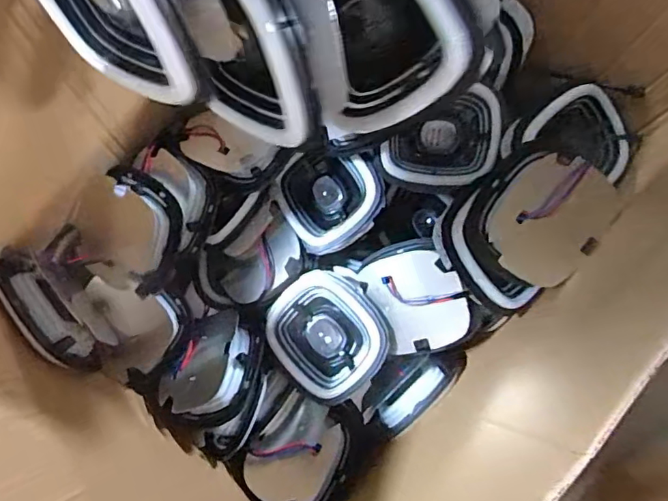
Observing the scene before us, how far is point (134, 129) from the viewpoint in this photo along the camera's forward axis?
1.909ft

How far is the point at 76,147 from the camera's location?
0.530 metres

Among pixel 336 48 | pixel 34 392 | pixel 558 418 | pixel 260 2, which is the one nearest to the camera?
pixel 260 2

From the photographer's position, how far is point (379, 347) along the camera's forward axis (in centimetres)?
58.3

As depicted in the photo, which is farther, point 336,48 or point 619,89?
point 619,89

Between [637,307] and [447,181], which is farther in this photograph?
[447,181]

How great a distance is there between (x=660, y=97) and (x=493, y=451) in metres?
0.428

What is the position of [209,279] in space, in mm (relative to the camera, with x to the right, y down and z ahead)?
(-164, 38, 673)

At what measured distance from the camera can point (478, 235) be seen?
1.788 feet

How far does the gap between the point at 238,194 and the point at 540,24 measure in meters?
0.383

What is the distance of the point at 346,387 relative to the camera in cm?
59.3

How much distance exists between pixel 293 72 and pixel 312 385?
42.3cm

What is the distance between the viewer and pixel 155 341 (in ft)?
1.919

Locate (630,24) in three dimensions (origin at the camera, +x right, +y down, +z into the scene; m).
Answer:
(0.293, -0.223, 0.533)

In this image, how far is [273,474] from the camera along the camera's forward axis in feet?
2.230

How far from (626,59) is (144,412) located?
0.649m

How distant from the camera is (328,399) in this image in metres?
0.607

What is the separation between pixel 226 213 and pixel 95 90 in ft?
0.632

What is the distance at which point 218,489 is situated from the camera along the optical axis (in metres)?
0.579

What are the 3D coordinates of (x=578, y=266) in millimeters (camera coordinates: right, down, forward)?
(243, 16, 533)

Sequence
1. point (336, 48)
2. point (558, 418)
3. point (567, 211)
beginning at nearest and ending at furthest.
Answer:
point (336, 48) < point (558, 418) < point (567, 211)

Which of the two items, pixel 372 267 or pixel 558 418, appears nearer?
pixel 558 418

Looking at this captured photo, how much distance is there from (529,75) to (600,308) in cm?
28.5
